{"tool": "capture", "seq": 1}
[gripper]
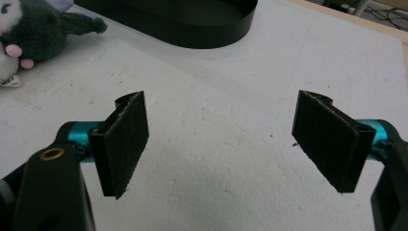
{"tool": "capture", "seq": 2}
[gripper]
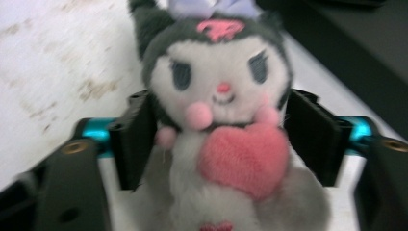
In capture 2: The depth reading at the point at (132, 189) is 76 millimeters.
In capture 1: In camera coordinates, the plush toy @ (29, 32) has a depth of 179 millimeters.
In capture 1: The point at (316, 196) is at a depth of 152 millimeters.
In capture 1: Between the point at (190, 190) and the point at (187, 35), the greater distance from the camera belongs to the point at (187, 35).
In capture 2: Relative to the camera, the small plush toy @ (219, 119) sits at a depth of 77 millimeters.
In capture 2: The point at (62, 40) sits 133 millimeters from the camera.
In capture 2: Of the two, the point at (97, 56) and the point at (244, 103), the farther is the point at (97, 56).
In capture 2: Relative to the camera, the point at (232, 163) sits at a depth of 67 millimeters.
